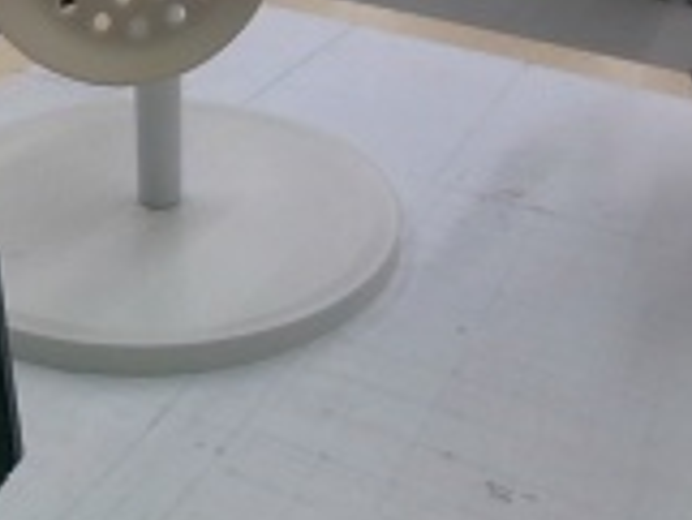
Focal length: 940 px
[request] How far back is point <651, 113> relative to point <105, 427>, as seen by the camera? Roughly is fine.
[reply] 10 in.
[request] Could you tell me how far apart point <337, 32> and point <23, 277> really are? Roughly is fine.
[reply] Somewhere around 14 in.
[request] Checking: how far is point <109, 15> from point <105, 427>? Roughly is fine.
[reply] My estimate is 5 in.
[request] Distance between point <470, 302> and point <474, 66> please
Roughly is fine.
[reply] It's about 11 in.
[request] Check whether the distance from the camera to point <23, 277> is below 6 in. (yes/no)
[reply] No
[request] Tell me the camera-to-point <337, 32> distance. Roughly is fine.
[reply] It's about 25 in away.
